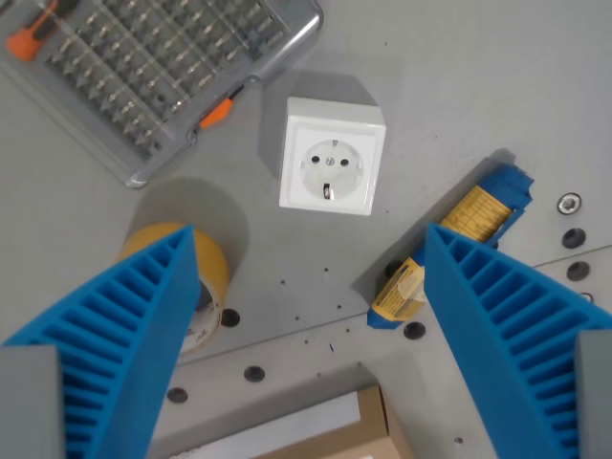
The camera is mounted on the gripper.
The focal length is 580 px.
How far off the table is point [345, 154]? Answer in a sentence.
Relative to the table, the height of point [345, 154] is 4 cm.
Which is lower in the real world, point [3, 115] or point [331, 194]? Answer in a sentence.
The one that's lower is point [3, 115].
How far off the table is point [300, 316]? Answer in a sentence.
Point [300, 316] is 0 cm above the table.
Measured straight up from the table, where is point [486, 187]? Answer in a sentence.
Measured up from the table, point [486, 187] is at 2 cm.
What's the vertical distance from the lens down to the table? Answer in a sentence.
The camera is 39 cm above the table.
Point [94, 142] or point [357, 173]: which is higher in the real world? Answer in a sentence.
Of point [94, 142] and point [357, 173], point [357, 173] is higher.
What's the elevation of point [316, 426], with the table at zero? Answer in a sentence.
Relative to the table, the height of point [316, 426] is 3 cm.
